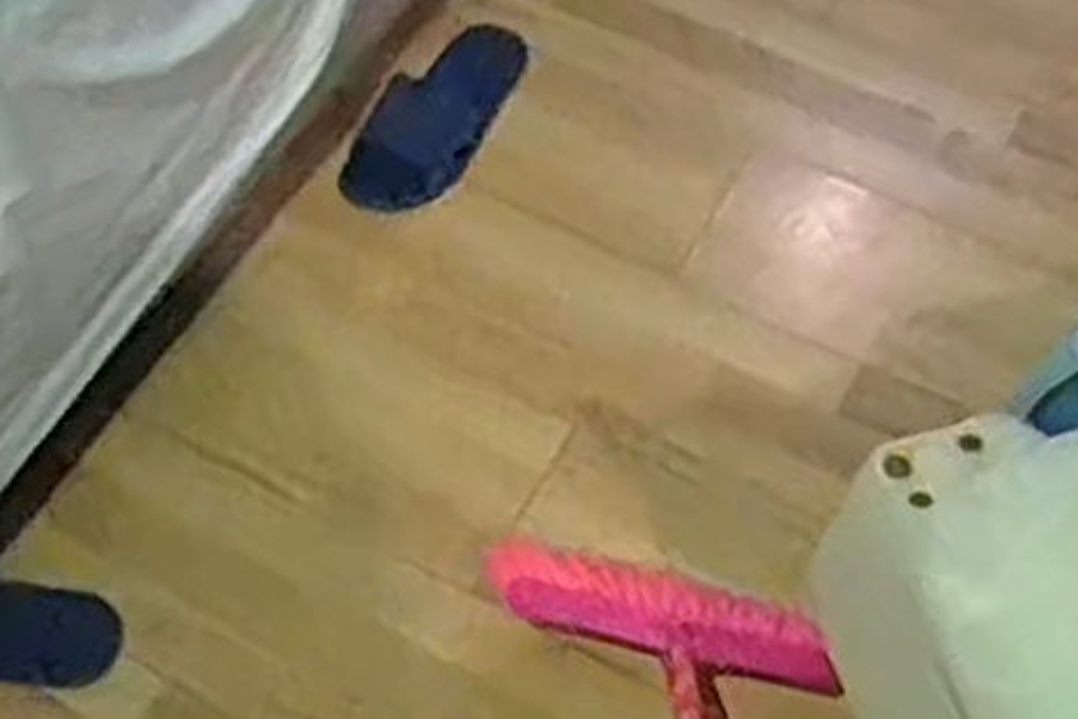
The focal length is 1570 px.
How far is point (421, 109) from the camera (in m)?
1.633
